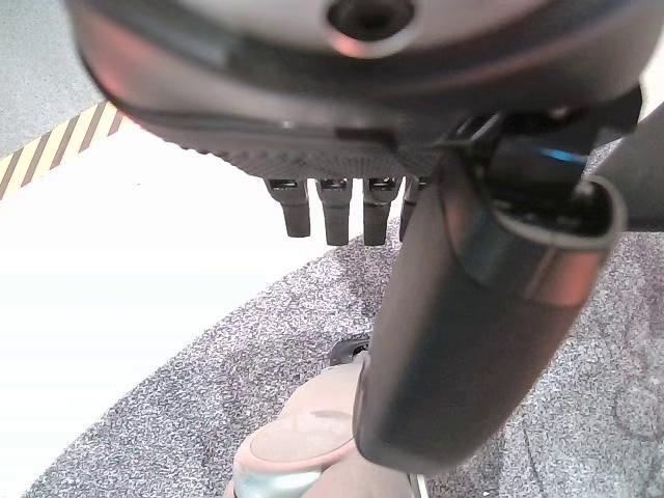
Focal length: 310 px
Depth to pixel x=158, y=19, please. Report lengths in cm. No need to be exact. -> 5cm.
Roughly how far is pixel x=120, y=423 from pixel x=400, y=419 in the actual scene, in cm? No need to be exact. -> 53cm.
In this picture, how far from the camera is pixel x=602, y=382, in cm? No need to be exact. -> 46cm.
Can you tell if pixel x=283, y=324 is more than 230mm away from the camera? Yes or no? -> Yes.
